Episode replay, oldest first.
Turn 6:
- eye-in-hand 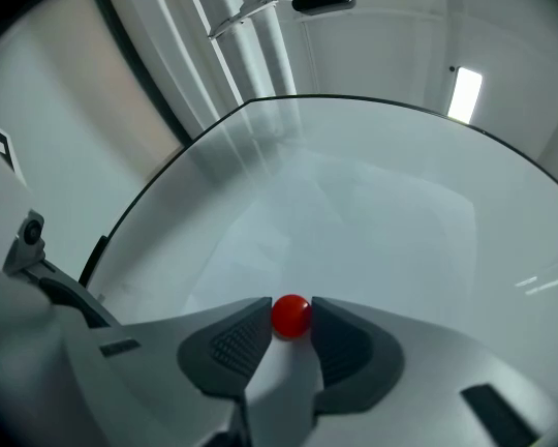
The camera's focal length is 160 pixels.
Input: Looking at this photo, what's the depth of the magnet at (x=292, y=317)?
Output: ~107 mm
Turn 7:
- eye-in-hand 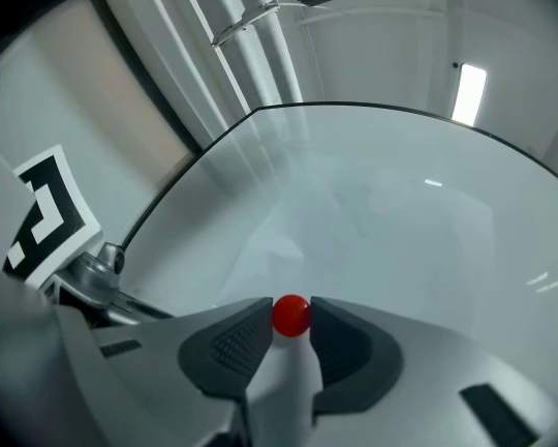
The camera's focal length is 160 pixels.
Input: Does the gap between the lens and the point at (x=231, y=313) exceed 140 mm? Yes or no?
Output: no
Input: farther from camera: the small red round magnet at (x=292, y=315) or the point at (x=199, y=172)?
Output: the point at (x=199, y=172)
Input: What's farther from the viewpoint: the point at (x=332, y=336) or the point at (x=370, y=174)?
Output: the point at (x=370, y=174)
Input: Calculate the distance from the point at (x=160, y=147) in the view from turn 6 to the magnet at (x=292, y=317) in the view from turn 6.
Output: ~1272 mm
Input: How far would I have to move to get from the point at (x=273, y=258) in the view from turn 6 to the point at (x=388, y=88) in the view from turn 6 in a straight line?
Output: ~1693 mm
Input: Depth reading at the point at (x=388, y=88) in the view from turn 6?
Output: ~890 mm
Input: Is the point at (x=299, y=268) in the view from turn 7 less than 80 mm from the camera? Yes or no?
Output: no
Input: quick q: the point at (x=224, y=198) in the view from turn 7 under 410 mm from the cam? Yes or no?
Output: yes
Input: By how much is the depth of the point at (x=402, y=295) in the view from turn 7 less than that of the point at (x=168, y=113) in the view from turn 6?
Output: 639 mm
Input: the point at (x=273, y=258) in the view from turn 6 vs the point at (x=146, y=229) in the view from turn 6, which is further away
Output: the point at (x=146, y=229) in the view from turn 6
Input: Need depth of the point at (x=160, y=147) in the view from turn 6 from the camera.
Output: ~874 mm
